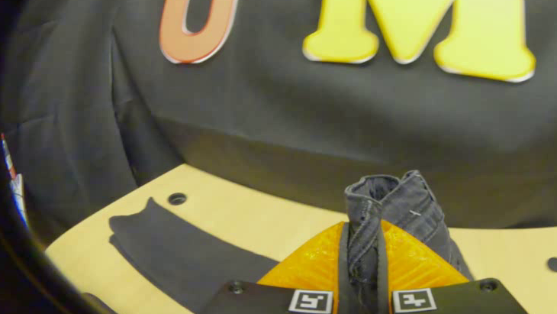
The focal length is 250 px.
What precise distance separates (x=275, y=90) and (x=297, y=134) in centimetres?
10.3

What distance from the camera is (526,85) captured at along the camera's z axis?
0.709 feet

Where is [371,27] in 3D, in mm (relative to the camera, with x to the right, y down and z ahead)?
(134, -231, 314)

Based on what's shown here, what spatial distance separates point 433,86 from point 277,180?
395 millimetres

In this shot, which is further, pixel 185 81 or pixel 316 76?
pixel 185 81

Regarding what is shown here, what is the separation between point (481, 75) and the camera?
0.832 ft

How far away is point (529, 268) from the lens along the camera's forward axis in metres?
0.24

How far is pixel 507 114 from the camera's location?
0.831ft

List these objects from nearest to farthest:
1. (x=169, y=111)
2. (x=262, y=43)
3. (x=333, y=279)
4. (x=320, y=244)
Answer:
(x=333, y=279)
(x=320, y=244)
(x=262, y=43)
(x=169, y=111)

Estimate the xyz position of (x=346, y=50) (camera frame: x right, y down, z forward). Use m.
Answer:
(0.101, -0.196, 0.350)

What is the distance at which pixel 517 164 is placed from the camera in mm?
275

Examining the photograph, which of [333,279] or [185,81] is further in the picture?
[185,81]

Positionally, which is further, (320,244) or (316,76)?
(316,76)

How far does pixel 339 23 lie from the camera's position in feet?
1.10

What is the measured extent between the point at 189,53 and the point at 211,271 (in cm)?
53.0

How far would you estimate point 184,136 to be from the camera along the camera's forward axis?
667 mm

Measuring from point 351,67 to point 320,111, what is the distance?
4.03 inches

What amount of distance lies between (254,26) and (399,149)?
1.274ft

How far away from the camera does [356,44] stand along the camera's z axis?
1.108 ft

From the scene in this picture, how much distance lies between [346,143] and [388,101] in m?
0.11

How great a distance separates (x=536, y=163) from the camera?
0.25m

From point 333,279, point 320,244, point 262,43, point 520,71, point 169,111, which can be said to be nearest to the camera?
point 333,279

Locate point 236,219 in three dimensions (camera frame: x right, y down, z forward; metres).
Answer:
(-0.100, 0.157, 0.532)
